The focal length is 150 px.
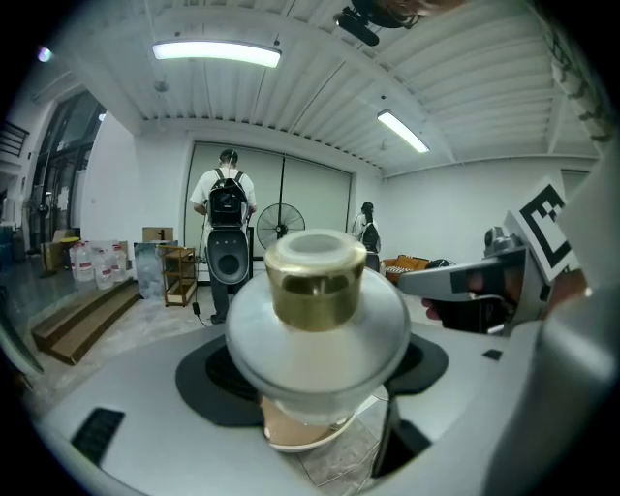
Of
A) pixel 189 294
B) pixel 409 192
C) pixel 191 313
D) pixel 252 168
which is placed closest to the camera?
pixel 191 313

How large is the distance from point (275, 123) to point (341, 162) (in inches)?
60.47

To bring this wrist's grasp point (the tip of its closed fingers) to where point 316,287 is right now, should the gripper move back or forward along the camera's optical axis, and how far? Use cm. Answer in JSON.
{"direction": "back", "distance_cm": 5.5}

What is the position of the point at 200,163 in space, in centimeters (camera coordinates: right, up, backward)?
(-190.3, 142.7, -189.9)

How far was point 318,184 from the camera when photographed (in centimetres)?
295.7

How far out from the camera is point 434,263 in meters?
2.24

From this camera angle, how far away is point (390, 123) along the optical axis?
4.308 feet

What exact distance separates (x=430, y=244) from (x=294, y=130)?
11.261 feet

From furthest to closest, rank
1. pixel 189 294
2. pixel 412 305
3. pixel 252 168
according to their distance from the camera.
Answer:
1. pixel 252 168
2. pixel 412 305
3. pixel 189 294

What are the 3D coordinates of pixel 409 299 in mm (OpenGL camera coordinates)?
(1606, -872, -2126)

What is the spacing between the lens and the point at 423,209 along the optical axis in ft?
8.76

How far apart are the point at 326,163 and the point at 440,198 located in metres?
2.45

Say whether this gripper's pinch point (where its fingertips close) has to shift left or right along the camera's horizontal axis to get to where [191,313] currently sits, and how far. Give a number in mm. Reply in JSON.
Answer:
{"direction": "left", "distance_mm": 1394}

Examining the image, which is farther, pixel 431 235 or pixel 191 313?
pixel 431 235

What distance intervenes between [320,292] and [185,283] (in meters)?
2.60

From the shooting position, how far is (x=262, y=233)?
6.491 ft

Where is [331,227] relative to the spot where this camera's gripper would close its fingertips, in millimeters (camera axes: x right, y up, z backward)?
(411, 523, -3166)

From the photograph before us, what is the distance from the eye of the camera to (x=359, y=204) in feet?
10.71

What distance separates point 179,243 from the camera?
72.72 inches

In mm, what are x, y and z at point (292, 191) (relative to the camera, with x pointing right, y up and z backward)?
(-412, 1103, -2729)

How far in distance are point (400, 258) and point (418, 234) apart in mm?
660

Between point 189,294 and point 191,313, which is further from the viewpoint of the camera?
point 189,294

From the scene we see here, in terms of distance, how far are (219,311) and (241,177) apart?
127.4 centimetres

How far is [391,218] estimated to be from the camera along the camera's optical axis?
11.076 ft

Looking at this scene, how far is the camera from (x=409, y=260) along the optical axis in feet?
9.34

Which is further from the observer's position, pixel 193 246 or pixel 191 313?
pixel 193 246

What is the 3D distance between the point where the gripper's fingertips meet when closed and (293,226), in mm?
2089
